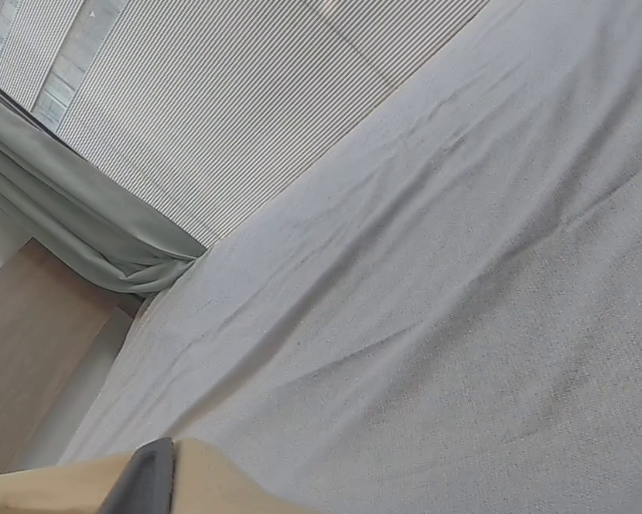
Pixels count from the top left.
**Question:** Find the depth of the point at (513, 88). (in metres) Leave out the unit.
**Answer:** 0.520

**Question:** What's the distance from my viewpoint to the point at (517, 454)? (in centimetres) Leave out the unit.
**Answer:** 24.3

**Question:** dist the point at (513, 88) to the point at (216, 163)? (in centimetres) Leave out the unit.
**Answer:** 88.9

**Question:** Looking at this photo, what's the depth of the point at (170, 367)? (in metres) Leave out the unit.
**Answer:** 0.756

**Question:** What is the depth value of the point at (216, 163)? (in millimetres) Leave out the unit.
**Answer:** 1191

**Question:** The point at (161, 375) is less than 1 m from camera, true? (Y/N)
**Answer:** Y

